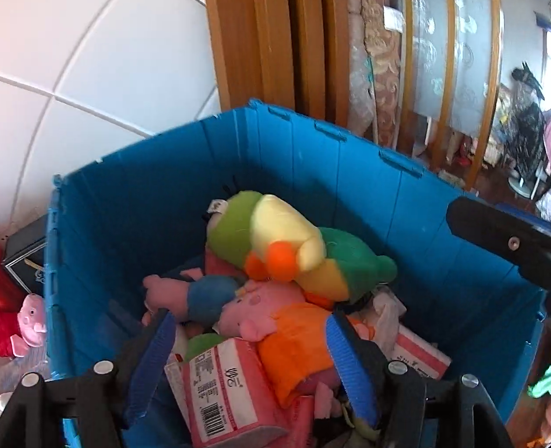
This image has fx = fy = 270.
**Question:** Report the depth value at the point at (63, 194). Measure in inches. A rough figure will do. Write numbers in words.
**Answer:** Twelve inches.

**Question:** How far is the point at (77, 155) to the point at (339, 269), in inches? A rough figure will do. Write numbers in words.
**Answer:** Twenty-seven inches.

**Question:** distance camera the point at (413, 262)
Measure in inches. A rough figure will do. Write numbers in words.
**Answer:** Thirteen inches.

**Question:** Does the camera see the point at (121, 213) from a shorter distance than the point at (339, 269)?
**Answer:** No.

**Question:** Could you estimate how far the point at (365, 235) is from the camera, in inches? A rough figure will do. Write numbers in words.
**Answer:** Fifteen inches.

